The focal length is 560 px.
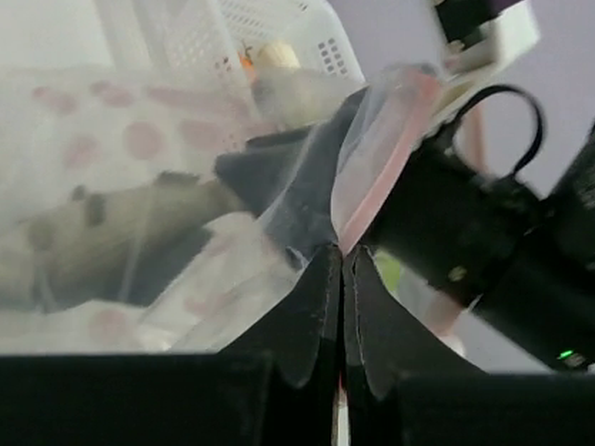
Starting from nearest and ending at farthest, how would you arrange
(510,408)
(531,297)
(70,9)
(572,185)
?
(510,408) → (572,185) → (531,297) → (70,9)

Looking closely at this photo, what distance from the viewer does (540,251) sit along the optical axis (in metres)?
0.22

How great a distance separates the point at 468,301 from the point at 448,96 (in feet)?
0.29

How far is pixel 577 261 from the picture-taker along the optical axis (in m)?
0.21

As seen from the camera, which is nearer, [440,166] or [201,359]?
[201,359]

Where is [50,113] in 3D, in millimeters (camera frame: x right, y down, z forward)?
(-191, -86, 441)

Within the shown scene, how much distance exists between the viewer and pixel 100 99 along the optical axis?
1.587 feet

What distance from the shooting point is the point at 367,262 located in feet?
0.42

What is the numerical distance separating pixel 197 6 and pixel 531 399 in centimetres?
53.0

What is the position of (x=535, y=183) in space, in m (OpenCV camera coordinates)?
(0.327, -0.055, 0.741)

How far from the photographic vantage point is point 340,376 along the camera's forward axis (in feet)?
0.31

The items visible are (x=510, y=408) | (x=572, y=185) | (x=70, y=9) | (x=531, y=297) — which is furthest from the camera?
(x=70, y=9)

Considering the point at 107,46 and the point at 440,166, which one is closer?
the point at 440,166

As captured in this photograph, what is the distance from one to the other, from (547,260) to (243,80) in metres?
0.34

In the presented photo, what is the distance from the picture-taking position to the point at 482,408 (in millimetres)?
32

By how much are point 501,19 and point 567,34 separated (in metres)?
0.61

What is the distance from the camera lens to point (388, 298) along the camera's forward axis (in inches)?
4.12

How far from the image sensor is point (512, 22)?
0.20 meters

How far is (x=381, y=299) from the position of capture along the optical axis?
0.340 feet

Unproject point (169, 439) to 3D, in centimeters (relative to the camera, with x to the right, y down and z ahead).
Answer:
(-0.7, 1.2, 3.3)

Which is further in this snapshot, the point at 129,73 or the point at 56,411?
the point at 129,73

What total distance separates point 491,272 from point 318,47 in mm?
539

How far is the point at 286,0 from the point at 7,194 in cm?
36.7
